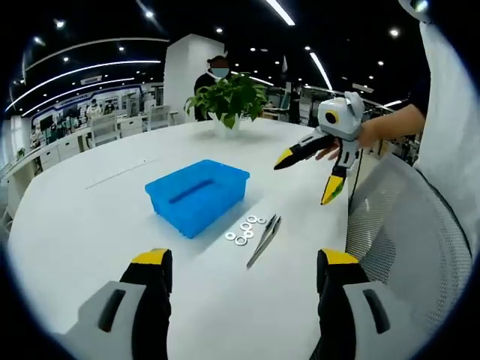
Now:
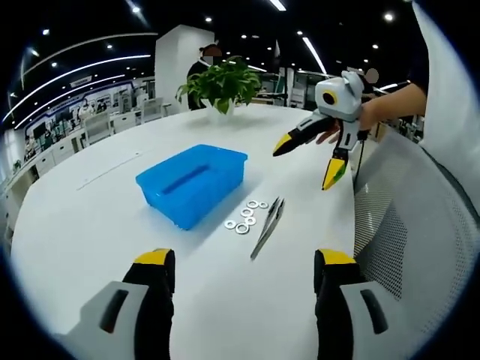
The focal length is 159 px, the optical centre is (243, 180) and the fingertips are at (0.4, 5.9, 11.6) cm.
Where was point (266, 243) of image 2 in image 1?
[262, 255]
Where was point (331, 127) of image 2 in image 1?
[331, 144]
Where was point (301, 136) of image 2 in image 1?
[302, 152]
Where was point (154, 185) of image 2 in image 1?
[162, 195]
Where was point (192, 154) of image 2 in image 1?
[198, 168]
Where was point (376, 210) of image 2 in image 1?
[368, 230]
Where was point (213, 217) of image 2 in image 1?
[215, 228]
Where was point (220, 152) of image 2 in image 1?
[225, 169]
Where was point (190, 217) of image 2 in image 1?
[194, 226]
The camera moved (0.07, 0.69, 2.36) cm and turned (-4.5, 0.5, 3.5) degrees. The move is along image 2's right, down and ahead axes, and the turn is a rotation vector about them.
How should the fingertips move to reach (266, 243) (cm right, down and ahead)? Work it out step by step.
In image 1: (262, 255)
Lens distortion: small
With the camera's turn undone = (262, 255) rotated by (4.5, -0.5, -3.5) degrees = (264, 239)
Parallax in y = 239 - 243 = -4 px, too small to triangulate
Depth ≈ 18.4 cm
Right of the camera ≈ 2.8 cm
Down from the camera ≈ 7.8 cm
Offset = (right, down, depth) - fingertips = (2.8, 7.8, 18.4) - (0.4, 5.9, 11.6) = (2.4, 1.9, 6.8) cm
Between the fingers? no
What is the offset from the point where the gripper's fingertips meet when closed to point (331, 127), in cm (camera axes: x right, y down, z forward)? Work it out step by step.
In image 1: (331, 144)
Lens distortion: too large to triangulate
Depth ≈ 24.3 cm
Right of the camera ≈ 15.8 cm
Down from the camera ≈ -9.6 cm
Offset = (right, down, depth) - fingertips = (15.8, -9.6, 24.3) - (0.4, 5.9, 11.6) = (15.4, -15.5, 12.7) cm
Between the fingers? no
